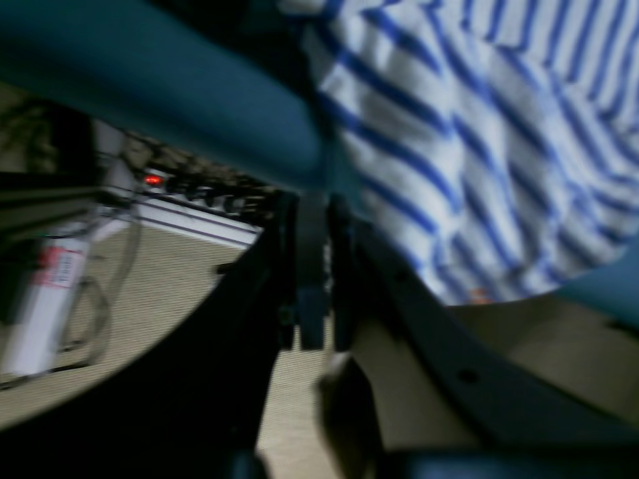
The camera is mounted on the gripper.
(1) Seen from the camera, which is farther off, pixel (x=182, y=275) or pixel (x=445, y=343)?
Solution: Pixel (x=182, y=275)
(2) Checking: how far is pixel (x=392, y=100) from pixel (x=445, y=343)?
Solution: 108 mm
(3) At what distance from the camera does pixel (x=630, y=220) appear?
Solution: 204 mm
